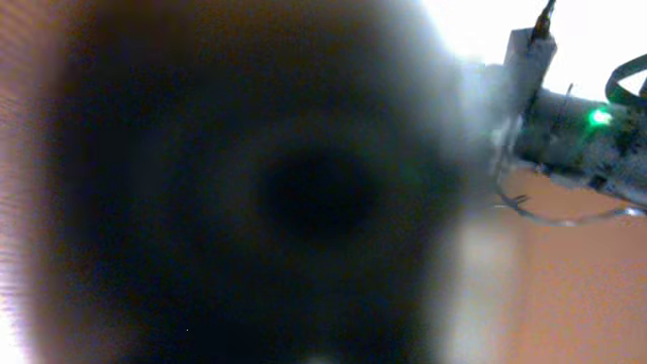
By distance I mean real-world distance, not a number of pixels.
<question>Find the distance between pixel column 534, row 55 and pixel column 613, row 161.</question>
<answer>9 cm.</answer>
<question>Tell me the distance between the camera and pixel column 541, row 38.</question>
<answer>25 cm.</answer>
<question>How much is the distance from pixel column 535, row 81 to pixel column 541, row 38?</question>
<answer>4 cm.</answer>
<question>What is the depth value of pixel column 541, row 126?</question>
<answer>22 cm.</answer>
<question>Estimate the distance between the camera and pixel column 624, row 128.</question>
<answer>20 cm.</answer>
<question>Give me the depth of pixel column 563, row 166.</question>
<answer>22 cm.</answer>
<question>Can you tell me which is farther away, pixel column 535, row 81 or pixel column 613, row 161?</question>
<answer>Pixel column 535, row 81.</answer>
